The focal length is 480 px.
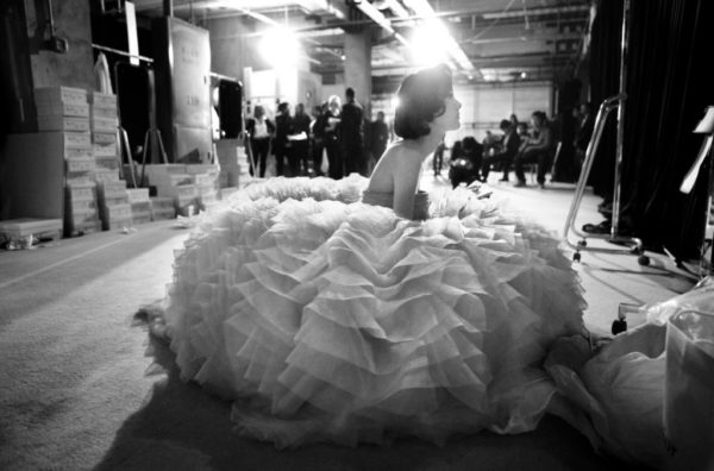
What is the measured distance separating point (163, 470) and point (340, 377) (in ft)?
1.55

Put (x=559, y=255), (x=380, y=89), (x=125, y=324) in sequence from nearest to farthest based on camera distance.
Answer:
(x=559, y=255) < (x=125, y=324) < (x=380, y=89)

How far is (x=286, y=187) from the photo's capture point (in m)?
2.47

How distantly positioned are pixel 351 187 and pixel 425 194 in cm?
67

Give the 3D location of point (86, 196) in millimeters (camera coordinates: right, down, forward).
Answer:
(-2631, -376, 4691)

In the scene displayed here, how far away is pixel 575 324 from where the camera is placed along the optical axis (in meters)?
1.64

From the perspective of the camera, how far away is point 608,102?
3207mm

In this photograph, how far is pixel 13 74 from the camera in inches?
177

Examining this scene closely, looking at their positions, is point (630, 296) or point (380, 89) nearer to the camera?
point (630, 296)

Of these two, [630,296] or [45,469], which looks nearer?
[45,469]

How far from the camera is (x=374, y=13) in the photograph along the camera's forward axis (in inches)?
347

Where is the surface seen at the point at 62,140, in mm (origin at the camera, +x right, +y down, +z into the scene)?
(-2715, -872, 4449)

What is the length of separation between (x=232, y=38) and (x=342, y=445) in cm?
1216

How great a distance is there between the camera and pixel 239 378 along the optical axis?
1401 mm

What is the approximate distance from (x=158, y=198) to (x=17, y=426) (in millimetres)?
4711

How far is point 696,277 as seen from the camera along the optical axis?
279cm

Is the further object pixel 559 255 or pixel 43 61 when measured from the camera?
pixel 43 61

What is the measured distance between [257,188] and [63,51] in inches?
155

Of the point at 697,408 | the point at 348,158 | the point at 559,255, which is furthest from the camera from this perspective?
the point at 348,158

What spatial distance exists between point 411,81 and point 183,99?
579 cm

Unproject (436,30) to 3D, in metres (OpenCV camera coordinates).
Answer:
(1.69, -4.39, 10.31)

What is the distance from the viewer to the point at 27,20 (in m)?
4.62

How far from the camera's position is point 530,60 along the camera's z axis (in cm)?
1658
